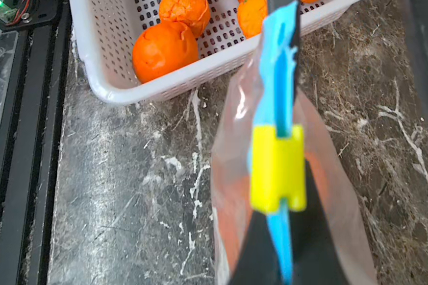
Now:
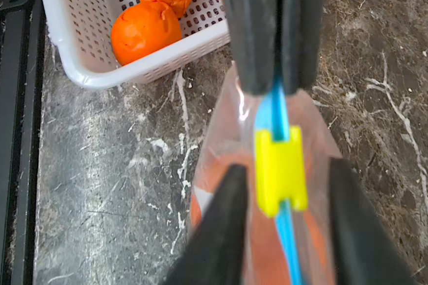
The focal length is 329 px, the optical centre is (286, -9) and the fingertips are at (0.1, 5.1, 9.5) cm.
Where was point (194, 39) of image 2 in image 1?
[211, 60]
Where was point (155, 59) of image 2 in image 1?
[173, 77]
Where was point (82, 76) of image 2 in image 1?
[105, 91]
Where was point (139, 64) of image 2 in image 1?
[158, 83]
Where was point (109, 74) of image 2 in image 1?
[130, 91]
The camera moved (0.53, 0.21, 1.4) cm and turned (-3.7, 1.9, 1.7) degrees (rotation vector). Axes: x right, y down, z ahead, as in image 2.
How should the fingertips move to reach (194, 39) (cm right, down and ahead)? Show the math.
Same point in image 1: (211, 60)
Lens distortion: small
Without the rotation = (211, 60) rotated by (3.7, -1.9, -1.7) degrees = (202, 41)
Parallax in x = 202 − 194 = 8 px, too small to triangulate
Depth ≈ 31.3 cm
Right of the camera ≈ -8.7 cm
Down from the camera ≈ 4.3 cm
From the fingertips = (right, down, depth) − fingertips = (-8.7, 4.3, 31.3) − (0.1, 5.1, 9.5) = (-8.8, -0.8, 21.8) cm
If I closed now, would that point be between the fingertips? no
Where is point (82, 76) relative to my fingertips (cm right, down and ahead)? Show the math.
Same point in image 1: (105, 91)
Lens distortion: small
Without the rotation = (105, 91) rotated by (3.7, -1.9, -1.7) degrees = (97, 75)
Parallax in x = 97 − 82 = 15 px
Pixels from centre = 97 − 286 = -189 px
Depth = (focal length × move right − pixels from centre × move ahead) ÷ parallax = (329 × 0.53 − (-189) × 1.4) ÷ 15 = (174.37 − (-264.6)) ÷ 15 = 438.97 ÷ 15 = 29.3 cm
Right of the camera ≈ -18.2 cm
Down from the camera ≈ 7.1 cm
From the fingertips = (right, down, depth) − fingertips = (-18.2, 7.1, 29.3) − (0.1, 5.1, 9.5) = (-18.3, 2.0, 19.8) cm
If I closed now, would that point be between the fingertips? no
